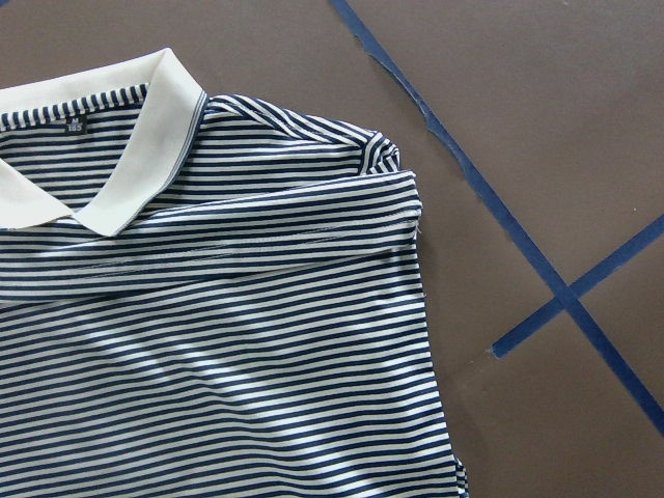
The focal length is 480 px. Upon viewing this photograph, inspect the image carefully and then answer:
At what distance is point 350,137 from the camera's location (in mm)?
308

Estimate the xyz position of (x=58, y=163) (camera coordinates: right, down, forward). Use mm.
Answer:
(-180, -55, 314)

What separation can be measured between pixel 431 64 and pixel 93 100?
22.4 cm

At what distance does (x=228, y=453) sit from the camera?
29.7 centimetres

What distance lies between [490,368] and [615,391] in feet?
0.263

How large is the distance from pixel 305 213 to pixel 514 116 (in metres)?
0.153

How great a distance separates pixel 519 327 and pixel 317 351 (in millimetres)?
131

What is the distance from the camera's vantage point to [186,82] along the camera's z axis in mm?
313

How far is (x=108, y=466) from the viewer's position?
0.978 ft

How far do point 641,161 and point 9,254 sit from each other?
1.351 feet

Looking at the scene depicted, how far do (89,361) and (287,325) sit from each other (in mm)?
126

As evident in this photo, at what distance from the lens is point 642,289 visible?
30.6 centimetres

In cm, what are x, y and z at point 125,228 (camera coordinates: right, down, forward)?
(-13.1, -1.2, 30.2)

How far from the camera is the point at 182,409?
0.980 feet

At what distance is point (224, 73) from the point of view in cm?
32.8

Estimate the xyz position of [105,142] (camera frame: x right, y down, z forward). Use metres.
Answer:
(-0.149, -0.069, 0.314)

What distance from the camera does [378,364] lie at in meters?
0.299

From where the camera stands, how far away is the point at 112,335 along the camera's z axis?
30.2 centimetres
